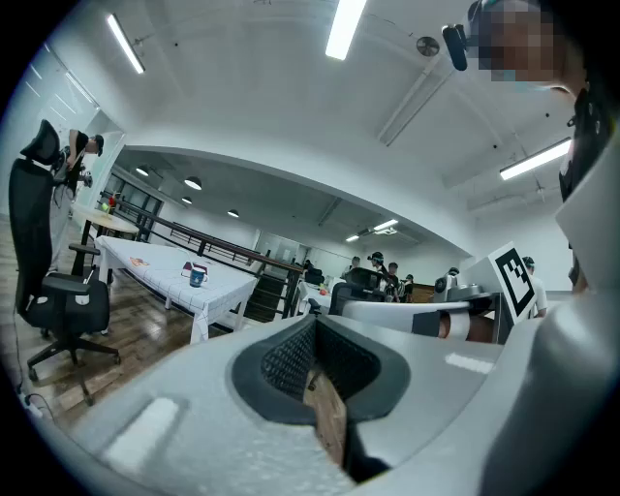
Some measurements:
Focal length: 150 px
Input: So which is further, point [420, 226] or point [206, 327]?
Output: point [420, 226]
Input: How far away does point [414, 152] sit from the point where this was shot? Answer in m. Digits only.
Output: 2.07
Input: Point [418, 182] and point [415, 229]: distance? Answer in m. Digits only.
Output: 0.85
